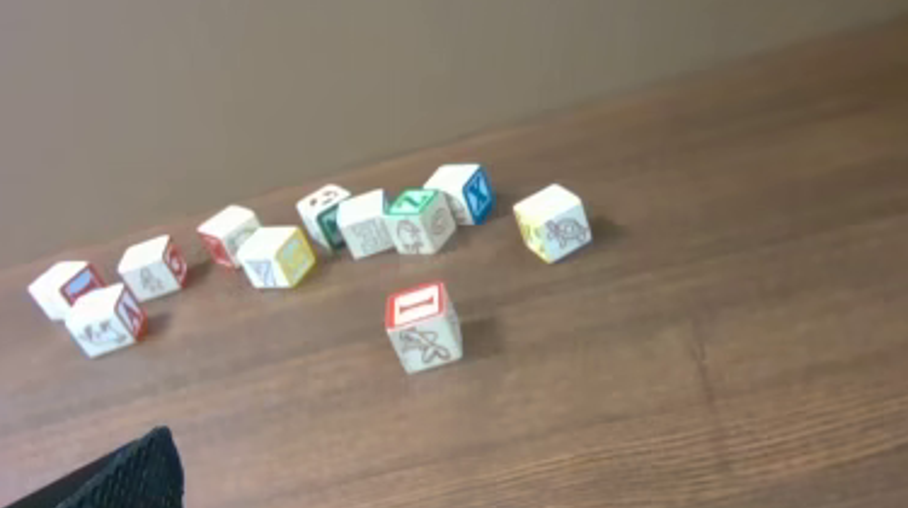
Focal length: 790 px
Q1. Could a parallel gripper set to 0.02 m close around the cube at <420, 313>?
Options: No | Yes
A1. No

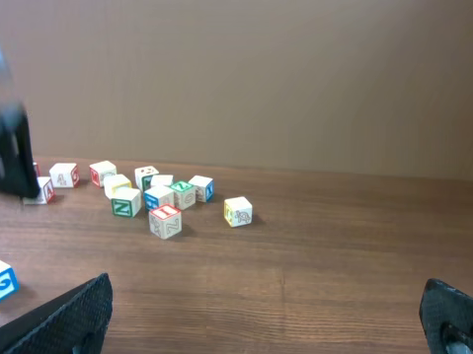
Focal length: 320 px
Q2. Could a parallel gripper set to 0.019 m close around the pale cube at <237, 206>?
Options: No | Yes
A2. No

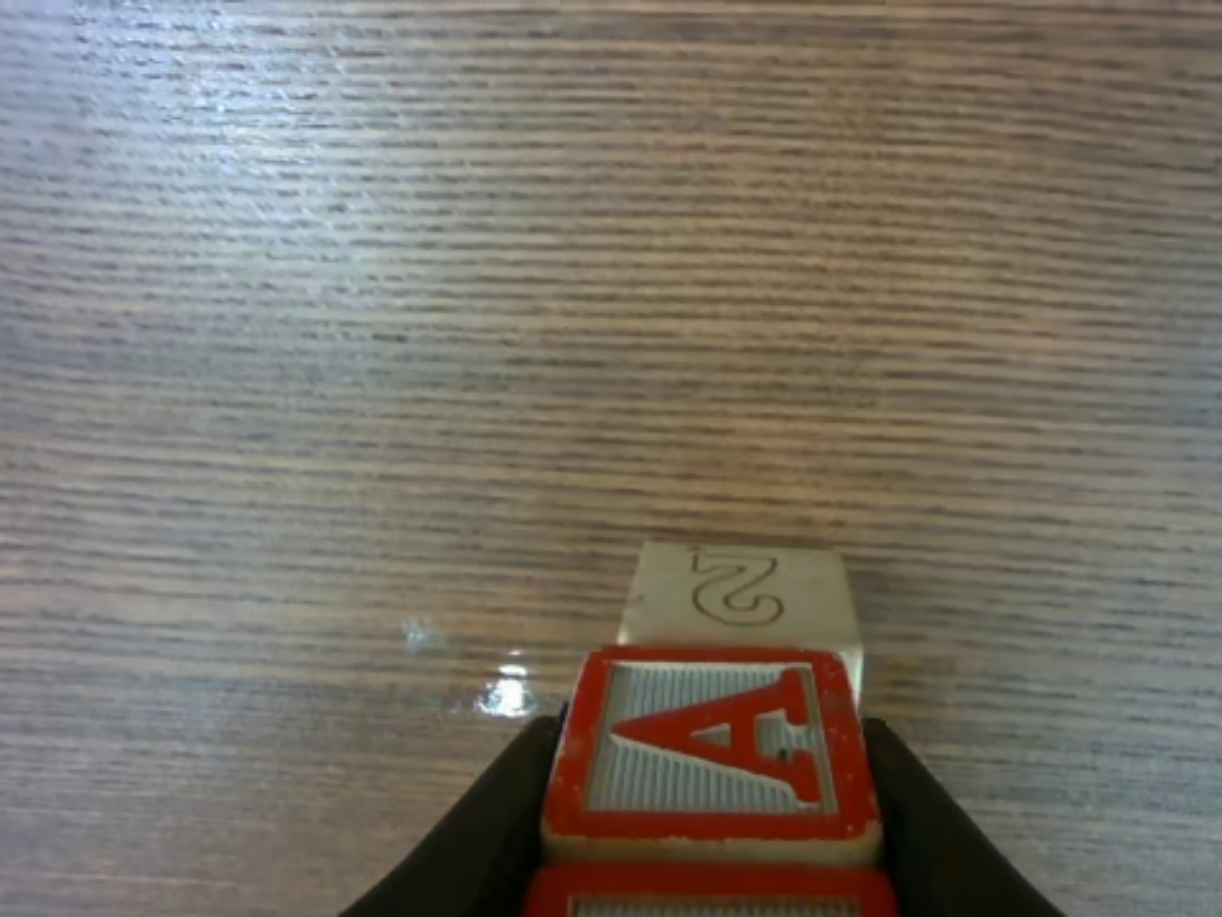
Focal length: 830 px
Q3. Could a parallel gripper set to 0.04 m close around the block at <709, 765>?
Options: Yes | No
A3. Yes

